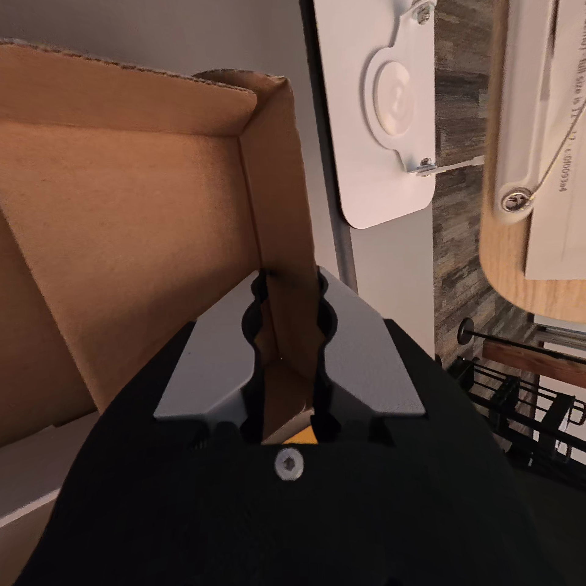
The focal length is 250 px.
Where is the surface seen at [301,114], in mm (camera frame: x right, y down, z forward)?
(7, -147, 203)

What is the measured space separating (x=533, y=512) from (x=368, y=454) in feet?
2.77

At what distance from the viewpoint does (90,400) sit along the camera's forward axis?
0.16 m

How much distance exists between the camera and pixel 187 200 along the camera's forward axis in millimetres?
116

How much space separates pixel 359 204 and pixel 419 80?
15.2 cm

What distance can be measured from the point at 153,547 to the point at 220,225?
0.12m

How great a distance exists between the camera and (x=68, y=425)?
14.9 cm

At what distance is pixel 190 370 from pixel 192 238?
7.0cm

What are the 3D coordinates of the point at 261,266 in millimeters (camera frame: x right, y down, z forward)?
(-19, -16, 147)

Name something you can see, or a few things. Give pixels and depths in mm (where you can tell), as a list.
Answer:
- brown lid panel (127,206): 104 mm
- white clamp plate (387,107): 238 mm
- round-cornered wooden board (523,253): 143 mm
- black wire rack (523,396)

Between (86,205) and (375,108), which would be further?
(375,108)

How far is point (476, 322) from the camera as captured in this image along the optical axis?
2.28 metres

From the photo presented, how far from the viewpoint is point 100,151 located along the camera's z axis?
96 mm

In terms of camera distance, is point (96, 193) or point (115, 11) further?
point (115, 11)

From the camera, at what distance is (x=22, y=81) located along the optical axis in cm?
7.1

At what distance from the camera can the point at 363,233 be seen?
26.8 cm

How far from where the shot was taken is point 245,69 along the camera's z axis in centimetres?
17.3
